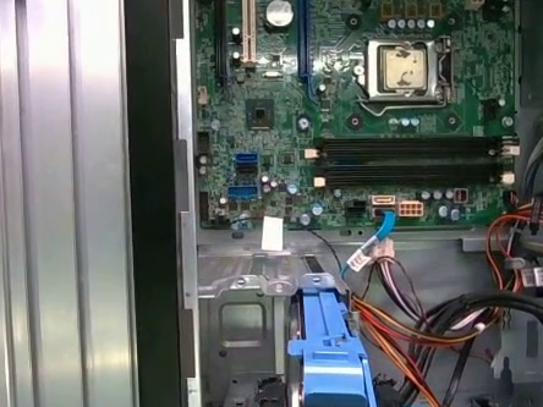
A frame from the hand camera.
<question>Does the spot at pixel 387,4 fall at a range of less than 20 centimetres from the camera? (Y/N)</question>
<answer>N</answer>
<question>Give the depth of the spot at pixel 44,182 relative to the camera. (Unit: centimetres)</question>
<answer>38.6 centimetres</answer>
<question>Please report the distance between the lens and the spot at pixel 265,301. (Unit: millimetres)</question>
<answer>384 millimetres</answer>
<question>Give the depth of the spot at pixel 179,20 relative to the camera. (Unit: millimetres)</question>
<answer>216 millimetres</answer>
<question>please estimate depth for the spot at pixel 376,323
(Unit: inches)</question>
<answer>12.7 inches</answer>
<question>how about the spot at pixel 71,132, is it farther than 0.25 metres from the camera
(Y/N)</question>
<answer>Y</answer>
